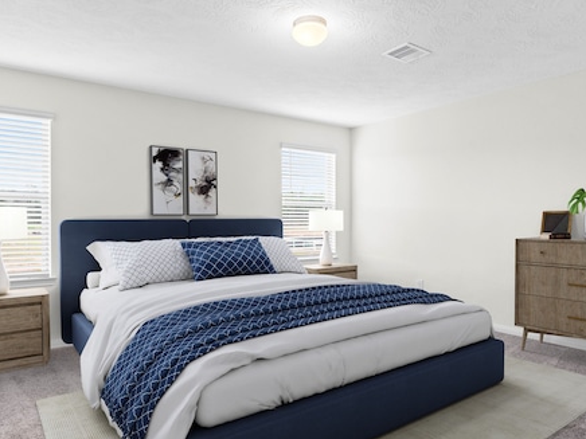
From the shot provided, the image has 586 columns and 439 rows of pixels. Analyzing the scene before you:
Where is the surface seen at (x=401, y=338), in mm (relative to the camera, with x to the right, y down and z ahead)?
(576, 636, 2300)

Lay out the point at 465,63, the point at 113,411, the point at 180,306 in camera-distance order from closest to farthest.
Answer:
the point at 113,411, the point at 180,306, the point at 465,63

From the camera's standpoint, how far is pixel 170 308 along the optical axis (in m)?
2.49

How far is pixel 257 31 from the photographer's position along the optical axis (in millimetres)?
2991

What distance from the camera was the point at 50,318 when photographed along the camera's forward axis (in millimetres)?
3767

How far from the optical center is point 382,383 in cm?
214

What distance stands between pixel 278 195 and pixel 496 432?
3.57m

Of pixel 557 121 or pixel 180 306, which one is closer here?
pixel 180 306

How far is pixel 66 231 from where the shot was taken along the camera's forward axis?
3.79 m

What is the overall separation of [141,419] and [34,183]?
2.82 metres

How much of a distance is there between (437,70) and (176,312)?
2.93 metres

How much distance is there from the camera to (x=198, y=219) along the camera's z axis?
4.51 m

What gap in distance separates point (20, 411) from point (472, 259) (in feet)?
13.4

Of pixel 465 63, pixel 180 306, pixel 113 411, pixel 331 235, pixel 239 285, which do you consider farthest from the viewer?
pixel 331 235

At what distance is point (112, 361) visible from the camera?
2304 millimetres

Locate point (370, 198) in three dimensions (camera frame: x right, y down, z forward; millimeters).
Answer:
(1016, -276, 5738)

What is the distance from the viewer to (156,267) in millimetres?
3464

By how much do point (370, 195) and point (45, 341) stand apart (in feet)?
13.0

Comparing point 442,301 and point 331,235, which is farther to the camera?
point 331,235

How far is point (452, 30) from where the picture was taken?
9.78 feet

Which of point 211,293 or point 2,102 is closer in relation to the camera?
point 211,293

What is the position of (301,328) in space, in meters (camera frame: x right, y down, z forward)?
(0.04, 0.54, 2.14)

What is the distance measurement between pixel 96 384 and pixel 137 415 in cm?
68
